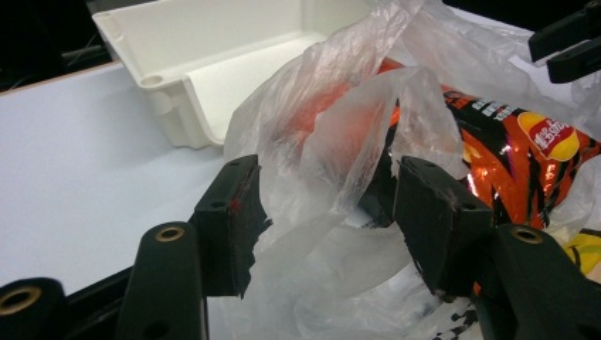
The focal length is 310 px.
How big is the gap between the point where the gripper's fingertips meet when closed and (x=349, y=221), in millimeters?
128

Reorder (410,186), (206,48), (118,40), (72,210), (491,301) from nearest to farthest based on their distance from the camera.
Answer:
1. (491,301)
2. (410,186)
3. (72,210)
4. (118,40)
5. (206,48)

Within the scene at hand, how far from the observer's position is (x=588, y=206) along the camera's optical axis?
208 mm

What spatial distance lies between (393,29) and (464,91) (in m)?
0.112

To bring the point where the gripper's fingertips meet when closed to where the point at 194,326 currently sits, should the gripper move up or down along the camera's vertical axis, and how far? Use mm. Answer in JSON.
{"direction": "down", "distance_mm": 17}

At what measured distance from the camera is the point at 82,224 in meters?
0.237

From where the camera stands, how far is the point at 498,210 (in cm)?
17.5

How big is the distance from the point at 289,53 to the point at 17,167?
33.4 cm

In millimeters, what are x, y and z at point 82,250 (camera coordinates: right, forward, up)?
(-158, 222, -58)

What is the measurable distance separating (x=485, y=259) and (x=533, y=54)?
0.269 metres

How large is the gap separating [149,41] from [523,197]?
0.405 m

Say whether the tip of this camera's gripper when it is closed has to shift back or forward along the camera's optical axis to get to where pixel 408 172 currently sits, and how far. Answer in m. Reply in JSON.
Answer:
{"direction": "back", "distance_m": 0.020}

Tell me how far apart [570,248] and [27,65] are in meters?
1.537

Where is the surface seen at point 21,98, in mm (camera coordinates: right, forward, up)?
(-330, 362, 85)

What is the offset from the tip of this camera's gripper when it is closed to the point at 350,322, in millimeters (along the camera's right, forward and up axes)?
(19, 63, -80)

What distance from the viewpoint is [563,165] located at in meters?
0.202

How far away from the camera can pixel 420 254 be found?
0.088 metres

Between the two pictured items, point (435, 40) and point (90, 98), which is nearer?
point (435, 40)

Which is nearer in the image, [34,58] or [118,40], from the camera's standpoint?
[118,40]

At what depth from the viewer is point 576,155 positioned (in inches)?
8.18

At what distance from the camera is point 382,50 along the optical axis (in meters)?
0.211

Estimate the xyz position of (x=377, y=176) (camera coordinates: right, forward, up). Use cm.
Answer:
(5.3, 21.0, -0.4)

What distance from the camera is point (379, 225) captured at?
23.0cm

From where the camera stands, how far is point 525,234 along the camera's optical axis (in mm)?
70

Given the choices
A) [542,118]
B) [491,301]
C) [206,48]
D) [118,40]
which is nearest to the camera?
[491,301]

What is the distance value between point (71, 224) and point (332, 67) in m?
0.231
